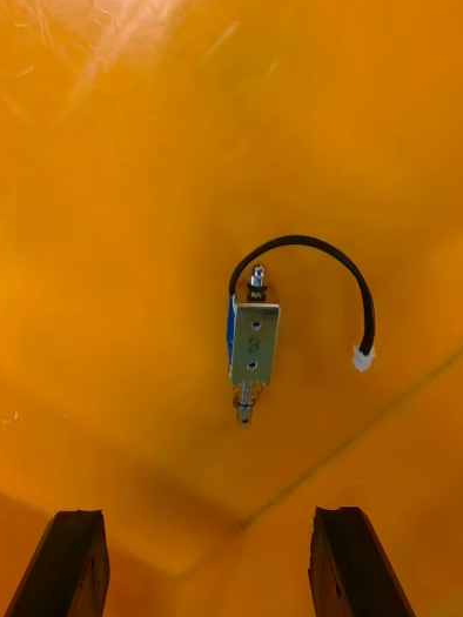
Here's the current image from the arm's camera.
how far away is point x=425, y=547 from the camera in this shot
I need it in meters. 0.143
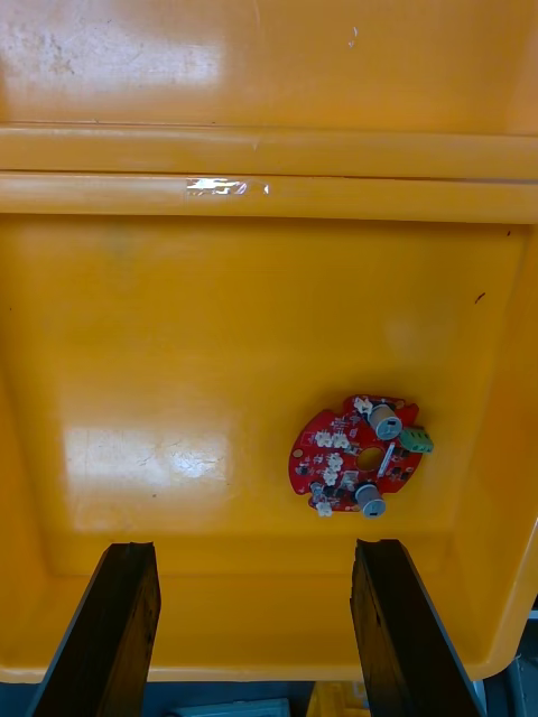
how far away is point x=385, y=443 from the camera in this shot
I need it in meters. 0.275
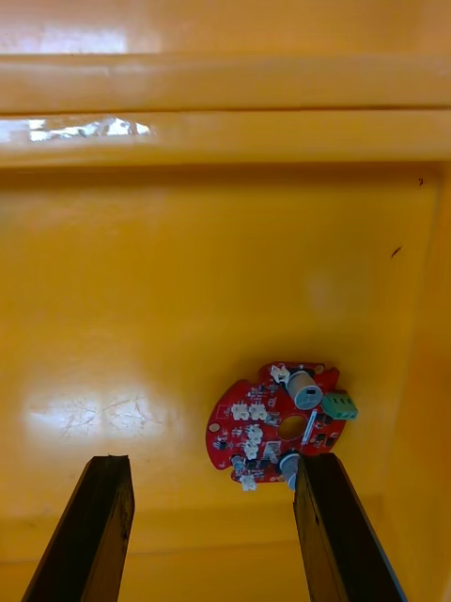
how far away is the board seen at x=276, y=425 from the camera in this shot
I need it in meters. 0.217
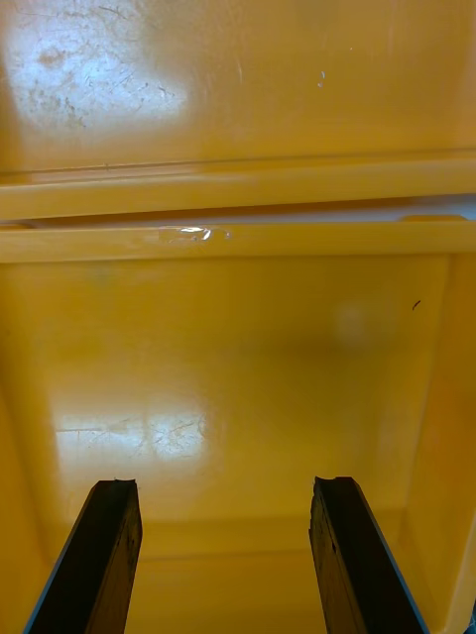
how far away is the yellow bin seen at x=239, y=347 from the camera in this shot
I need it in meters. 0.260
